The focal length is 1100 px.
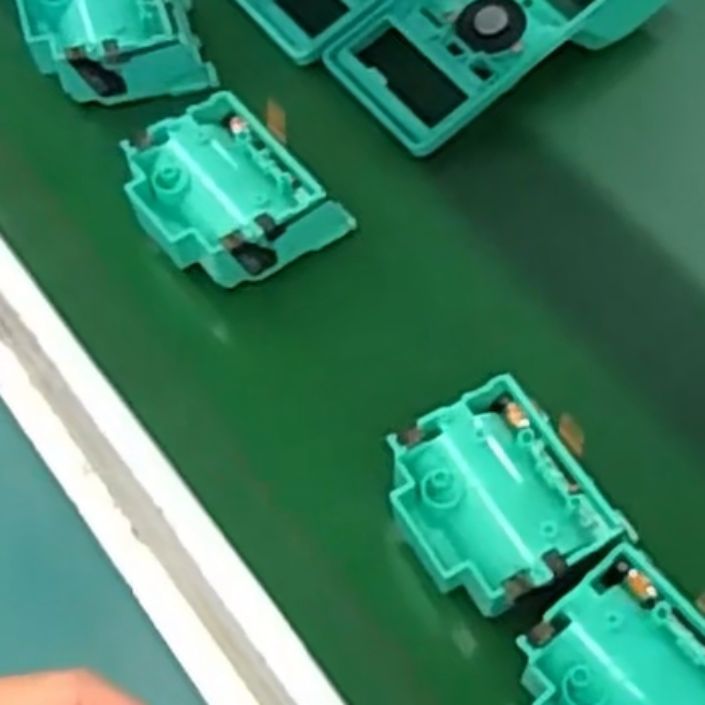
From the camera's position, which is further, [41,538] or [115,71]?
[115,71]

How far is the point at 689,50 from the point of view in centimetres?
57.1

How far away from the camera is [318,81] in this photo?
552 millimetres

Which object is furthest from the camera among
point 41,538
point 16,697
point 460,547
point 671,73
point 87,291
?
point 671,73

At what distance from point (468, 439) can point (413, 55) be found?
22.5 cm

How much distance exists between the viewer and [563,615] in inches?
14.47

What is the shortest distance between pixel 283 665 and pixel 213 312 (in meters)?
0.160

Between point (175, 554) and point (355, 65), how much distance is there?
258mm

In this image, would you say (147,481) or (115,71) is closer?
(147,481)

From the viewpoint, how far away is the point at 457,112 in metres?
0.517

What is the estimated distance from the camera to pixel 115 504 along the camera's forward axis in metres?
0.427

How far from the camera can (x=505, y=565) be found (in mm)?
377

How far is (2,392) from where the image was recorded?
0.453m

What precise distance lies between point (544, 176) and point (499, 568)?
215 millimetres

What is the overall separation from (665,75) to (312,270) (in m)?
0.225

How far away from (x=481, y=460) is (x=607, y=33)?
0.840 ft

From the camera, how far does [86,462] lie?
1.432ft

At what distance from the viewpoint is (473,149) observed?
1.710ft

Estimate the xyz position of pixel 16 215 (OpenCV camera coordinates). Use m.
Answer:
(-0.151, -0.062, 0.510)

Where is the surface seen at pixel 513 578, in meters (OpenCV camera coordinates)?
(0.055, 0.077, 0.374)

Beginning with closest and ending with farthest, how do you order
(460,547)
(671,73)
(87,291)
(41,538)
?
(460,547)
(41,538)
(87,291)
(671,73)

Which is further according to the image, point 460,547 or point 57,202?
point 57,202

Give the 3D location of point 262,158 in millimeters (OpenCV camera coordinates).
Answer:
(-39, -84, 477)
